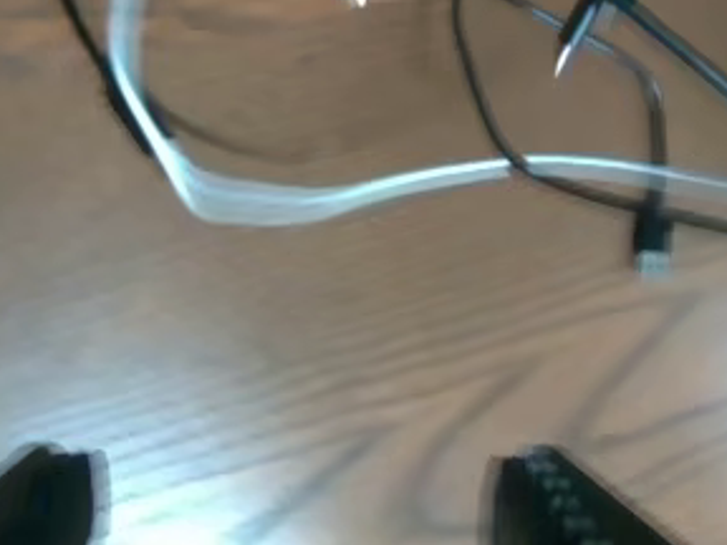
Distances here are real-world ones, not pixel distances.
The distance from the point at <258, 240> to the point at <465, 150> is 10.9 centimeters.
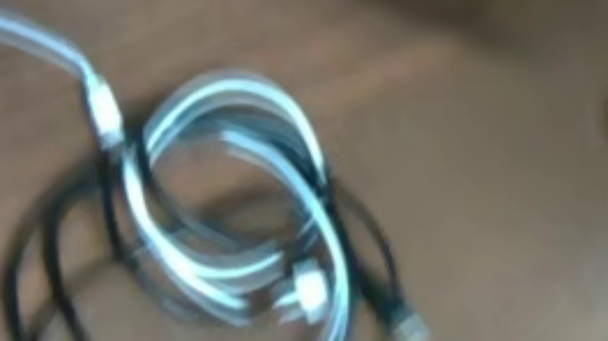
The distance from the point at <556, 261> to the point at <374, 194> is 12.3 centimeters.
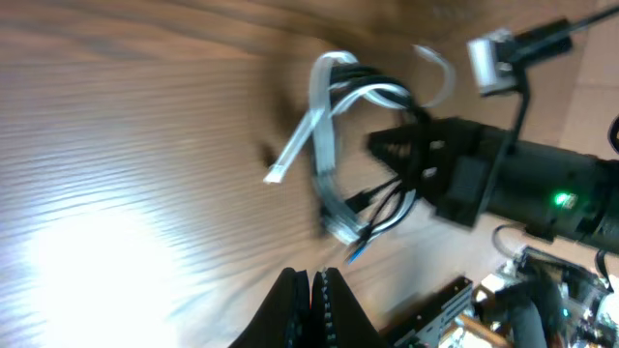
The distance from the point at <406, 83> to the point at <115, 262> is 30.8 centimeters.
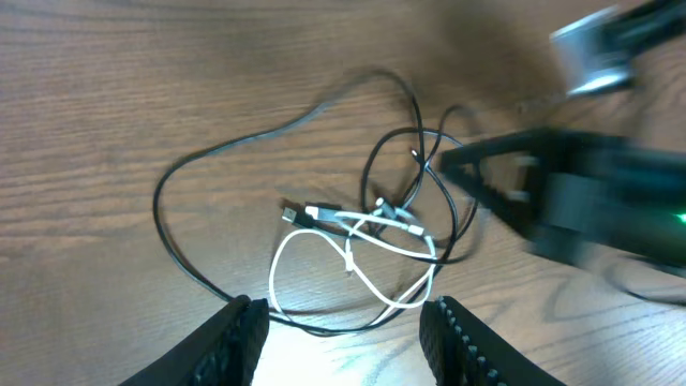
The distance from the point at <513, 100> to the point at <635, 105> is 19.2 centimeters.
